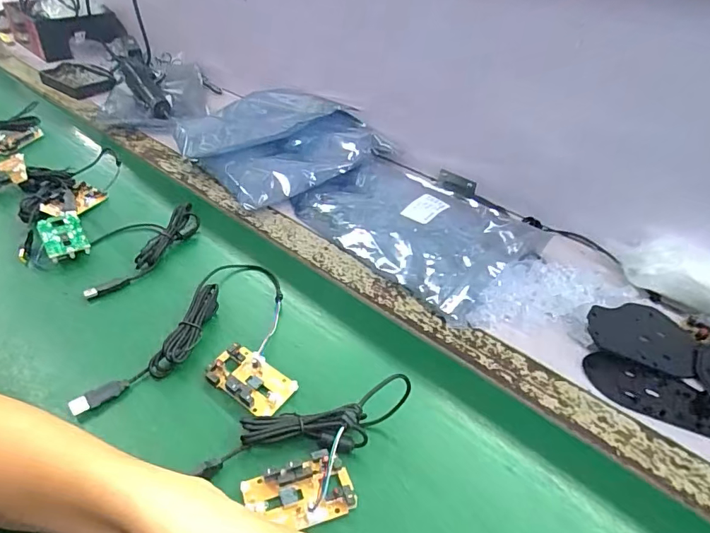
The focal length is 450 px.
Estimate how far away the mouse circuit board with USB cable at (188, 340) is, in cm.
43.7
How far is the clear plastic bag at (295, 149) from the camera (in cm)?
69.1
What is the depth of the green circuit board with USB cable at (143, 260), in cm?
53.9
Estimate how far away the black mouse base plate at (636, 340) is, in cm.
44.2
